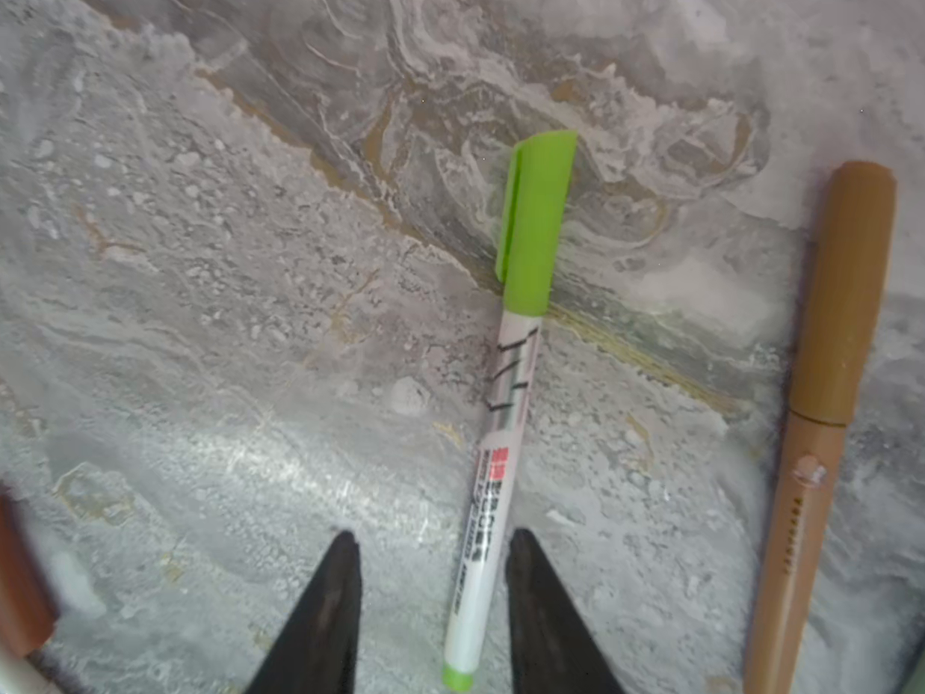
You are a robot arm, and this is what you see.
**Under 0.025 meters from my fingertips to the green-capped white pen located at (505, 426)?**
Nope

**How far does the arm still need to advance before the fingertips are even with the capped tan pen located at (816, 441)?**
32 millimeters

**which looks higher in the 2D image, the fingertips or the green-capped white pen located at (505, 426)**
The green-capped white pen located at (505, 426)

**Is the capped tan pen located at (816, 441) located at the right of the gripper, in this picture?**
Yep

